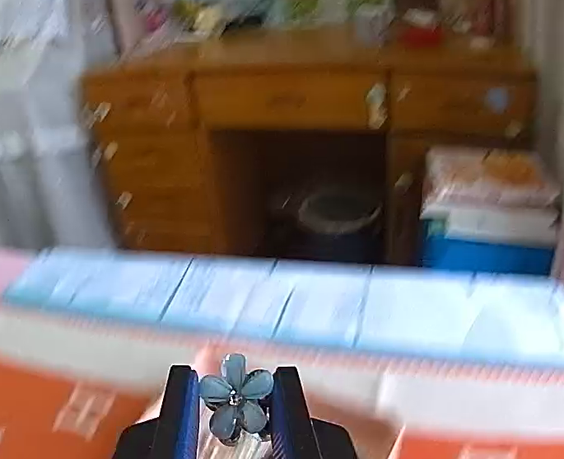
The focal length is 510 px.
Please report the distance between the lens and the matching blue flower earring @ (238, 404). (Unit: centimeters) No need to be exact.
12 centimeters.
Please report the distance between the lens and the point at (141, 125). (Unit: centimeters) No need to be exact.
135 centimeters.
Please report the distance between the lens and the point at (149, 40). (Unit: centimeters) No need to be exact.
155 centimeters.
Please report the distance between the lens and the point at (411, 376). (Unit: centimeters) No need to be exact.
42 centimeters.
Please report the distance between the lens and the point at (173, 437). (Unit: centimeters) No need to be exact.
8 centimeters.
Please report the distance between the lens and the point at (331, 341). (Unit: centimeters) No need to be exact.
47 centimeters.
